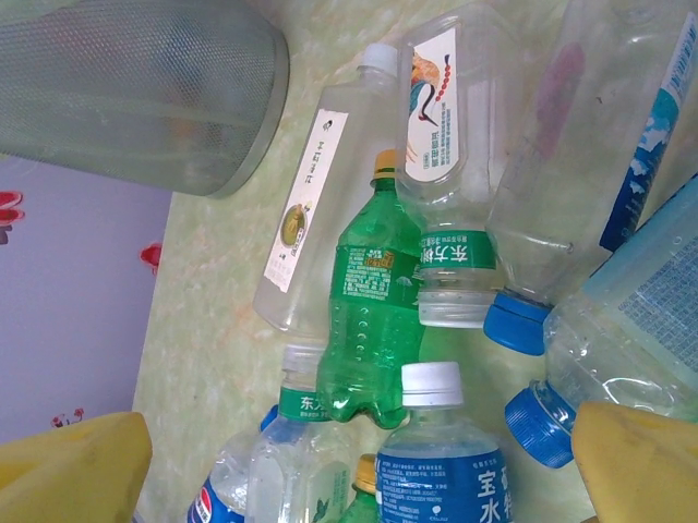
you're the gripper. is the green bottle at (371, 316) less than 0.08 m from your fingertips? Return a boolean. false
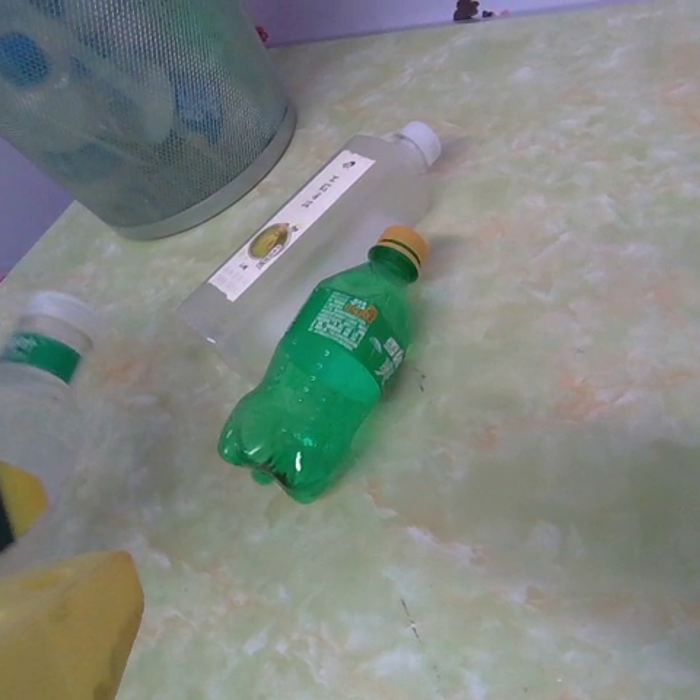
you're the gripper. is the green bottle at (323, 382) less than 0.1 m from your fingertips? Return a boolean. false
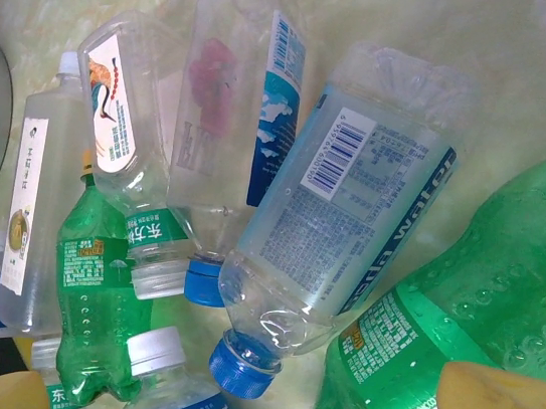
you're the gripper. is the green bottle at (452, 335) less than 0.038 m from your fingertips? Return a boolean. false
